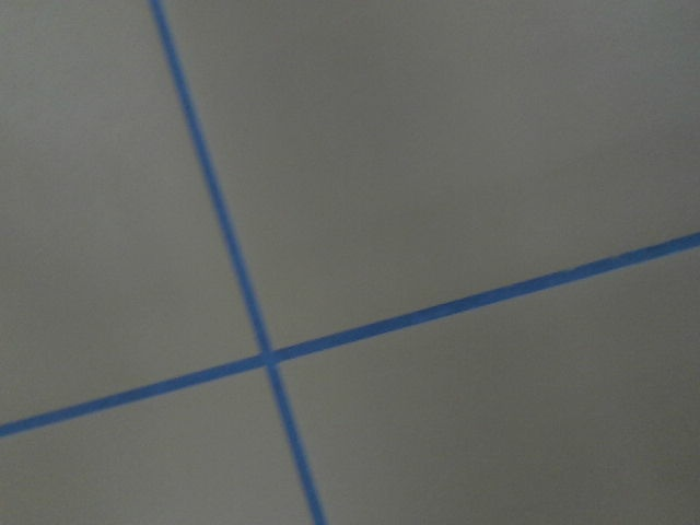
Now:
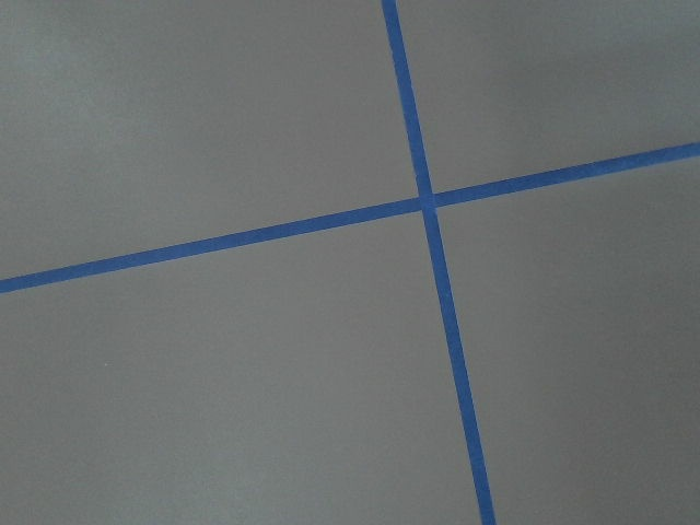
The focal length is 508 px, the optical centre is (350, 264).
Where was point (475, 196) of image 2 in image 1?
[314, 349]
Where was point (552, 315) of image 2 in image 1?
[395, 457]
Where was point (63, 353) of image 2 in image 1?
out of view
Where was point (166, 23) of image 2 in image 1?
[31, 211]
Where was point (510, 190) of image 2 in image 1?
[345, 341]
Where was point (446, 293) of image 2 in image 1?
[296, 442]
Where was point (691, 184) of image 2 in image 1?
[511, 323]
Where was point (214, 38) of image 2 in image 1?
[73, 222]
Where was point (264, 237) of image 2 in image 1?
[129, 400]
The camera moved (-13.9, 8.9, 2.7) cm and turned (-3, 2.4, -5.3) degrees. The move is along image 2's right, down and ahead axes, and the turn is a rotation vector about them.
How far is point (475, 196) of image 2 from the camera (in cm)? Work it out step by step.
Match in image 1: (314, 349)
Lens distortion: small
Corrected for the turn = (314, 349) rotated by (3, -2.4, 5.3) degrees = (286, 318)
Shift in x = 286 − 475 = -189 px
Pixels from centre = 286 − 350 = -64 px
Depth = (focal length × move right − pixels from centre × move ahead) ÷ shift = (508 × (-13.9) − (-64) × 2.7) ÷ (-189) = (-7061.2 − (-172.8)) ÷ (-189) = -6888.4 ÷ (-189) = 36.4 cm
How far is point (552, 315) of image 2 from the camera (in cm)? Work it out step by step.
Match in image 1: (395, 457)
Lens distortion: small
Corrected for the turn = (395, 457) rotated by (3, -2.4, 5.3) degrees = (357, 429)
Shift in x = 357 − 552 = -195 px
Pixels from centre = 357 − 350 = 7 px
Depth = (focal length × move right − pixels from centre × move ahead) ÷ shift = (508 × (-13.9) − 7 × 2.7) ÷ (-195) = (-7061.2 − 18.9) ÷ (-195) = -7080.1 ÷ (-195) = 36.3 cm
